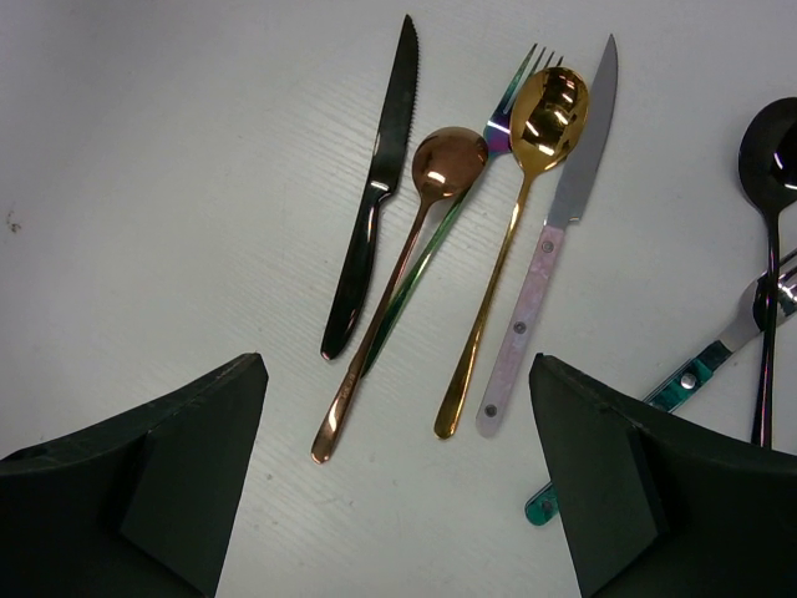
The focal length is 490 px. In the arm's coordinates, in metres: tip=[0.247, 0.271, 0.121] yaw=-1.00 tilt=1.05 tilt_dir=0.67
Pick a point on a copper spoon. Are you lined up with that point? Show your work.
Copper spoon: pixel (448, 162)
Going straight down, the gripper lands at: (433, 376)
Error right in the image ≈ 0.012 m
Error up in the image ≈ 0.116 m
Image right, in the arm's axes = (cos(yaw), sin(yaw)) = (cos(-1.00), sin(-1.00)) = (0.540, -0.841)
Image up, in the arm's axes = (-sin(yaw), cos(yaw)) = (0.841, 0.540)
Move = error right × image right + error up × image up = 0.012 × (0.540, -0.841) + 0.116 × (0.841, 0.540) = (0.104, 0.053) m
Target = tip + move = (0.247, 0.271) + (0.104, 0.053) = (0.351, 0.324) m
Distance to move = √(0.104² + 0.053²) = 0.117 m
Lined up (within 0.02 m)? 0.117 ≥ 0.02, so no
